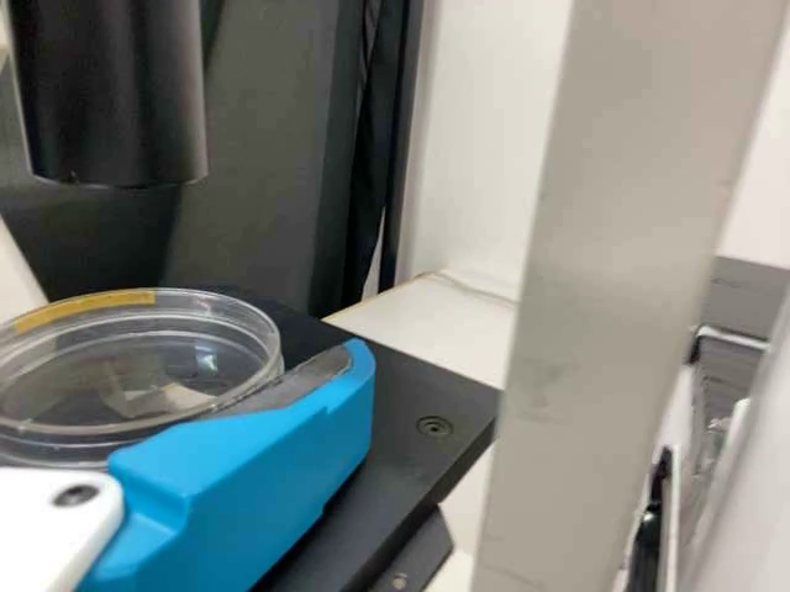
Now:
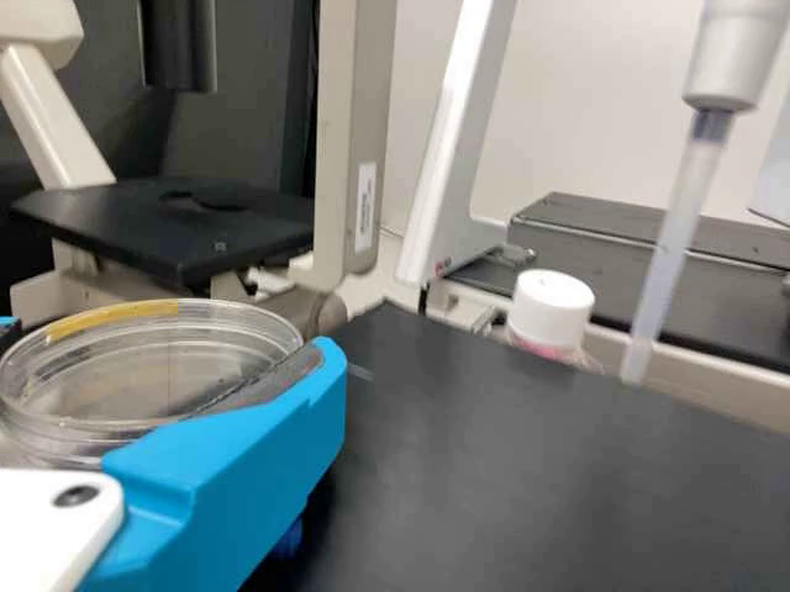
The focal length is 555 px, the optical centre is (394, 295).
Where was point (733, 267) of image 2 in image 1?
out of view
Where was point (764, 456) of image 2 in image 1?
out of view
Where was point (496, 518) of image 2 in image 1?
out of view
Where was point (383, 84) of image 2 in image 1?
out of view
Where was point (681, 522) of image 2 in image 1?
out of view
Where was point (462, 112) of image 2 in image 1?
out of view
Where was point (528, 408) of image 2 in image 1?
out of view
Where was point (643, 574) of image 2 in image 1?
out of view
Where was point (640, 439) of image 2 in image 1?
out of view
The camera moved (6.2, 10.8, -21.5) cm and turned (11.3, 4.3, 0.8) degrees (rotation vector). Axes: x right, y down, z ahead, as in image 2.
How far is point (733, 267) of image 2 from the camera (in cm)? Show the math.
In image 1: out of view, so can't triangulate
Depth by eye ≈ 47.7 cm
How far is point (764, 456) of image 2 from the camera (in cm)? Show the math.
In image 1: out of view, so can't triangulate
Depth by eye ≈ 20.4 cm
